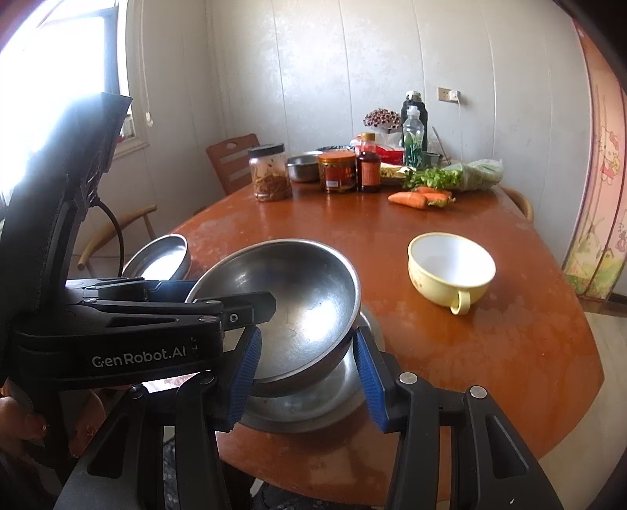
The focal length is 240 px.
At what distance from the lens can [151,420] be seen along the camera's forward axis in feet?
0.181

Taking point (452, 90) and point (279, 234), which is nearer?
point (279, 234)

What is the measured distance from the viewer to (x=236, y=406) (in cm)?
7.1

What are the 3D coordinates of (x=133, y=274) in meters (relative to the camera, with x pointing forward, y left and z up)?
(0.323, 0.290, -0.011)

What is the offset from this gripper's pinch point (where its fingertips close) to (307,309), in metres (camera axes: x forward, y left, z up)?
(0.042, 0.003, 0.007)

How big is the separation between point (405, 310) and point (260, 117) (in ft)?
4.868

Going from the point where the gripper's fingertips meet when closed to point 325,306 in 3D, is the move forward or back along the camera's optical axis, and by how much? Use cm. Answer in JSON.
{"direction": "forward", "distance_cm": 3.6}

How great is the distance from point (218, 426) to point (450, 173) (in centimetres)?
65.9

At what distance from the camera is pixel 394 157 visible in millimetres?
721

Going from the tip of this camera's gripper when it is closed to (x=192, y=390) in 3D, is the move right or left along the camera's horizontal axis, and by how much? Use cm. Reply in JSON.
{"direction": "left", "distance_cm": 4.0}

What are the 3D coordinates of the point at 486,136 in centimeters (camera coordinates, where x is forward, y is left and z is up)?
(86.6, -92.4, 68.5)

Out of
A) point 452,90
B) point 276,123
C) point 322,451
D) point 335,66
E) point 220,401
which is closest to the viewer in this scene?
point 220,401

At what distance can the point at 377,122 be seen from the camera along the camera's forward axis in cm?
95.3

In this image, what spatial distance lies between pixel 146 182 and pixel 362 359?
131.6 cm

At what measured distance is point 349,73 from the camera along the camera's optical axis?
3.149ft

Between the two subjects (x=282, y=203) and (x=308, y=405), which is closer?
(x=308, y=405)

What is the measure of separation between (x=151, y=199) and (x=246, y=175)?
0.587 metres

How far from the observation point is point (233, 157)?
4.112 feet

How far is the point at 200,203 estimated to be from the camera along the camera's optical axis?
1.377 metres

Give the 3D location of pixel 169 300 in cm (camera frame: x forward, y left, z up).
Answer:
(15.2, 10.1, -2.3)

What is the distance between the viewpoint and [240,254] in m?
0.177

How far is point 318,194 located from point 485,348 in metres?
0.508

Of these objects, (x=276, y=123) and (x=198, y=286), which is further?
(x=276, y=123)

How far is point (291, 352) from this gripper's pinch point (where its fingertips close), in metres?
0.033

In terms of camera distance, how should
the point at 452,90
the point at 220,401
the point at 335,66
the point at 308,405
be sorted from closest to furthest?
the point at 220,401 < the point at 308,405 < the point at 452,90 < the point at 335,66

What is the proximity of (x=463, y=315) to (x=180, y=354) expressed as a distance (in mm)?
278

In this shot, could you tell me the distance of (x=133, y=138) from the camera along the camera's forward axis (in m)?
0.824
